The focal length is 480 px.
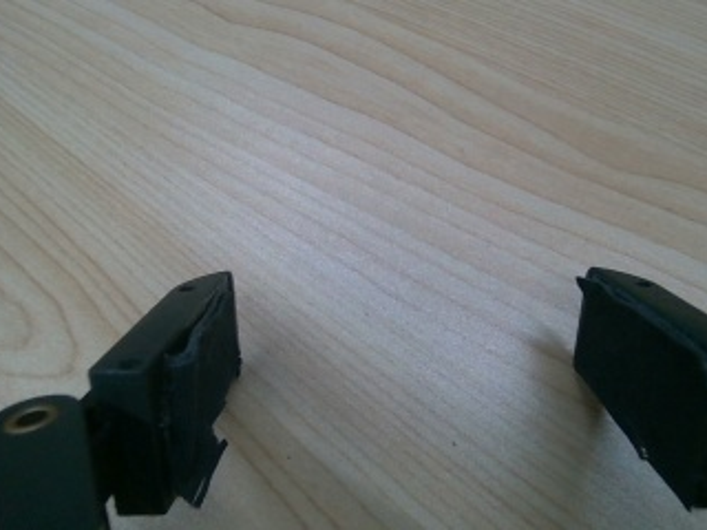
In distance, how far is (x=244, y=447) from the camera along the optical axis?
96mm

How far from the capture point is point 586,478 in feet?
0.298

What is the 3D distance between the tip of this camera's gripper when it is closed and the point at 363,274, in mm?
10

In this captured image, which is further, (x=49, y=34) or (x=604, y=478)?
(x=49, y=34)

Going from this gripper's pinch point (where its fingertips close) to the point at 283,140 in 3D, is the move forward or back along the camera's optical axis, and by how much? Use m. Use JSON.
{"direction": "forward", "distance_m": 0.024}

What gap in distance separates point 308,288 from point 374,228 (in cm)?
2.3

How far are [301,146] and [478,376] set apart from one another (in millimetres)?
78

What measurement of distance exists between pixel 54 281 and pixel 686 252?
0.501 feet

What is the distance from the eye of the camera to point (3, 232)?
123mm

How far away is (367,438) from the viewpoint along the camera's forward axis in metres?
0.096

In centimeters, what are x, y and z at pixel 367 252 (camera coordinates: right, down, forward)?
(0.4, -0.3, 11.7)

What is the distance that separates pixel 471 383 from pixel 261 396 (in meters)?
0.044

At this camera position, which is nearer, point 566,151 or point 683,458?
point 683,458

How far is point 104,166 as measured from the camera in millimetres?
133

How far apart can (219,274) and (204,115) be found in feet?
0.242

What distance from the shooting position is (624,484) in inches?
3.55

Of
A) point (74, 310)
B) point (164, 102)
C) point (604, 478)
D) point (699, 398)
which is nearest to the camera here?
point (699, 398)

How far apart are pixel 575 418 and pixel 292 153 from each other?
96 millimetres

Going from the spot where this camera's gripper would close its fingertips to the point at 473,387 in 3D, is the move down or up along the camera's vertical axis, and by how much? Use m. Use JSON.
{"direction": "down", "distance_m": 0.019}

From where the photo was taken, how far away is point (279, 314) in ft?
0.361

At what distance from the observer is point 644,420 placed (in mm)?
70

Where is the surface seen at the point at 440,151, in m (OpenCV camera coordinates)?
(0.024, -0.032, 0.133)

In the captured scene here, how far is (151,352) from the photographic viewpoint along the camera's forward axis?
0.204 feet

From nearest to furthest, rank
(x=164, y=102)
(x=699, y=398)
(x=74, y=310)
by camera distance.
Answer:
(x=699, y=398) → (x=74, y=310) → (x=164, y=102)

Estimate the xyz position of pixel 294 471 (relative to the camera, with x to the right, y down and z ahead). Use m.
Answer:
(-0.011, 0.040, 0.093)

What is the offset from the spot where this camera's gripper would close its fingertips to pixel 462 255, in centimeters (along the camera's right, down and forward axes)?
(1.5, -0.9, 0.4)

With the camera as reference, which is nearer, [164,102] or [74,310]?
[74,310]
